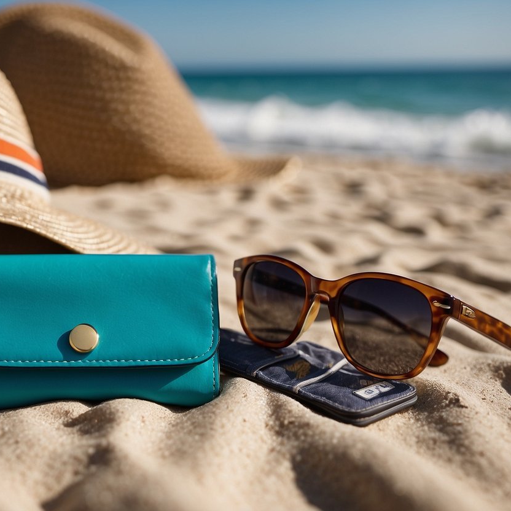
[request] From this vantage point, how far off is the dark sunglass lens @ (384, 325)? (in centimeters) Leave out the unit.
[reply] 47.8
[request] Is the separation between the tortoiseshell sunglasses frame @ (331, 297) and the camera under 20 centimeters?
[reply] no
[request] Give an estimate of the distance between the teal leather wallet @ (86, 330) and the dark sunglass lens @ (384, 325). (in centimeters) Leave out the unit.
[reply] 17.2
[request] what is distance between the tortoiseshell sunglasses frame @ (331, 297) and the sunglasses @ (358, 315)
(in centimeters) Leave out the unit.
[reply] 1.9
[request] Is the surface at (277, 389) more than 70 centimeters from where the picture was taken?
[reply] no
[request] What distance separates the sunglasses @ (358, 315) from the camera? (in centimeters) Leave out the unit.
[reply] 47.8
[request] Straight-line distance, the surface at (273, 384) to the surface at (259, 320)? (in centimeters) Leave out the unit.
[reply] 5.8
